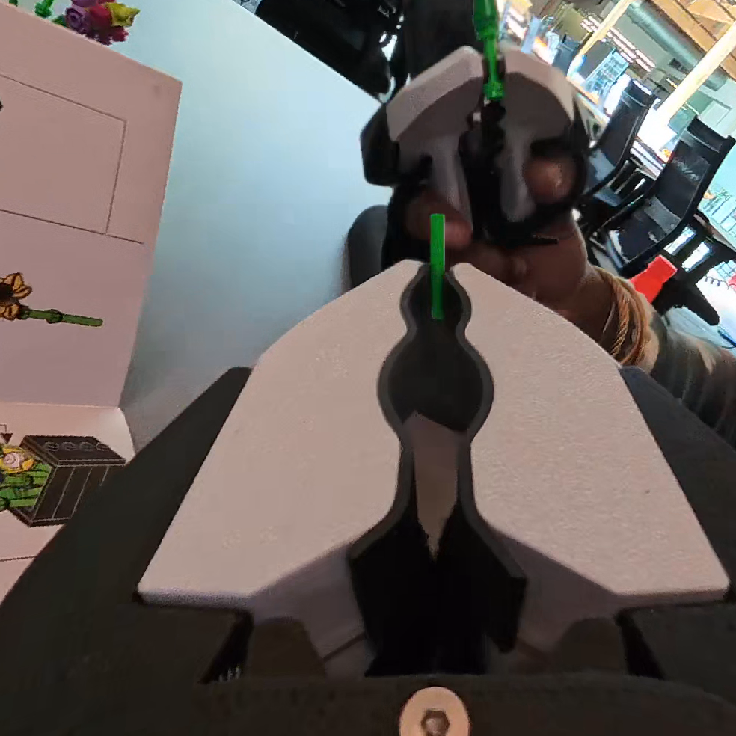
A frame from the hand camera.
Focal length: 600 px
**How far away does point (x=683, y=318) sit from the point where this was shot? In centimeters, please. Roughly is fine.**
302 centimeters

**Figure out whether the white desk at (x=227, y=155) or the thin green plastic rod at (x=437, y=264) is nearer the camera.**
the thin green plastic rod

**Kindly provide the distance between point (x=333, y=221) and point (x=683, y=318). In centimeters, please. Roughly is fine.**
317 centimeters

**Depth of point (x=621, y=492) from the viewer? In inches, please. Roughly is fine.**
3 inches

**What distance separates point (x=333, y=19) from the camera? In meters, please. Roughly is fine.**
1.94 meters

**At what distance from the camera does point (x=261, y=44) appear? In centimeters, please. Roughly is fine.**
55 centimeters

